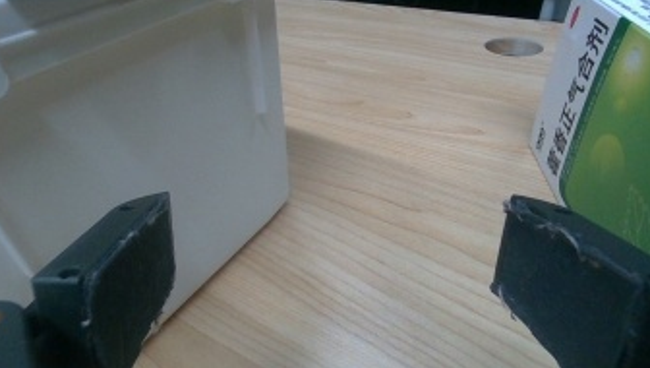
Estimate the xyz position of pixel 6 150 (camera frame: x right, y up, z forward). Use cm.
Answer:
(-7.7, 0.8, 9.6)

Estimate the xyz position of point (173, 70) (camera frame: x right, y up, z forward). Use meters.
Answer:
(-0.049, 0.036, 0.133)

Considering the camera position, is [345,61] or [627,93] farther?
[345,61]

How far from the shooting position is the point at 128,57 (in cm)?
11.8

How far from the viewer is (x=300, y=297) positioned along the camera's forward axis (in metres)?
0.184

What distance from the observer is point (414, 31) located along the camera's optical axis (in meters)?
0.456

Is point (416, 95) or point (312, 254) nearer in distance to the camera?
point (312, 254)

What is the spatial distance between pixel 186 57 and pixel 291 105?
0.199 meters

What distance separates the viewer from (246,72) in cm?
16.3

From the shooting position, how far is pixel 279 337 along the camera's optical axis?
0.548 ft

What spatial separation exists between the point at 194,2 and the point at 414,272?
141mm

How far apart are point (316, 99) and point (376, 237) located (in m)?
0.161

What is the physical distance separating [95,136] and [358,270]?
125 mm

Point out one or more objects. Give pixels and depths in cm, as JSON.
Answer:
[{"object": "box wall", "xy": [97, 113], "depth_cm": 11.5}, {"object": "carton", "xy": [629, 113], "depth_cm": 16.8}]

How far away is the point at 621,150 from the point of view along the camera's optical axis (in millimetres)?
171

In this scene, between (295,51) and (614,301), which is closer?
(614,301)

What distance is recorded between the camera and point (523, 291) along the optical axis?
87 mm

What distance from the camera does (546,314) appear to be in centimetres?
8.1
